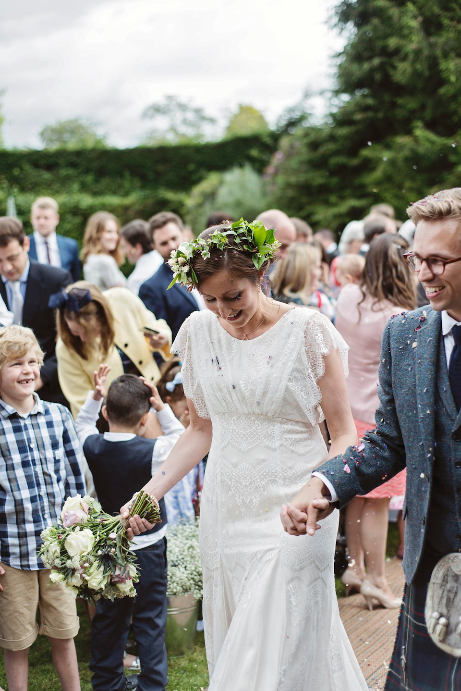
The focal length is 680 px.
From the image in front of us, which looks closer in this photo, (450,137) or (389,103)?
(450,137)

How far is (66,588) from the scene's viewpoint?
3.07 metres

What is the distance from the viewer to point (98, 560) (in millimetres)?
2834

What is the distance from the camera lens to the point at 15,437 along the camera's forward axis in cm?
350

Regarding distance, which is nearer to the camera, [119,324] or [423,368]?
[423,368]

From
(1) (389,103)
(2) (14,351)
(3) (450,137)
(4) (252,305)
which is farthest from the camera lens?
(1) (389,103)

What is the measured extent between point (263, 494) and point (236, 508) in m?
0.14

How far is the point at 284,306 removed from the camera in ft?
9.68

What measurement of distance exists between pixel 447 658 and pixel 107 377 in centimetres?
324

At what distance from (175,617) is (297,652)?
1.78 meters

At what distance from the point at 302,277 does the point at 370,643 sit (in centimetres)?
265

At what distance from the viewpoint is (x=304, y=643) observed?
258 cm

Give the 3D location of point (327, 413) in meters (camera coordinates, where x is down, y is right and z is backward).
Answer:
(0.27, 0.39, -2.77)

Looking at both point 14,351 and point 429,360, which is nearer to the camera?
point 429,360

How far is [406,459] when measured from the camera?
228 cm

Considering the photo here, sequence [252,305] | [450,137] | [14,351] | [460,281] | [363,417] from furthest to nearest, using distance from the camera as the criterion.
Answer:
1. [450,137]
2. [363,417]
3. [14,351]
4. [252,305]
5. [460,281]

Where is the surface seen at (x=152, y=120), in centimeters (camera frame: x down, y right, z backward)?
(-1652, -571, -5038)

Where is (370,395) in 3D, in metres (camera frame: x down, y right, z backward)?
(0.37, 1.02, -4.98)

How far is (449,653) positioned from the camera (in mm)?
2088

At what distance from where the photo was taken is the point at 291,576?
2600 mm

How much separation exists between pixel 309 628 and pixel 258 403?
87cm

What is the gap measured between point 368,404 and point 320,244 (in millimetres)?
3968

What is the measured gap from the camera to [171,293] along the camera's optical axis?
5676 millimetres
